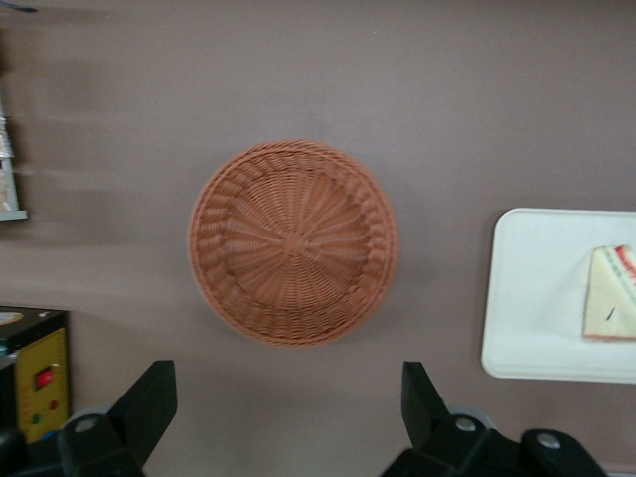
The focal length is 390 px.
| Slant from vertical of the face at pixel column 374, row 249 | 33 degrees |
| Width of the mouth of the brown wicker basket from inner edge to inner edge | 11 in |
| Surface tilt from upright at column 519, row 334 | 89 degrees |
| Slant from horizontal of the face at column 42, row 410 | 89 degrees |
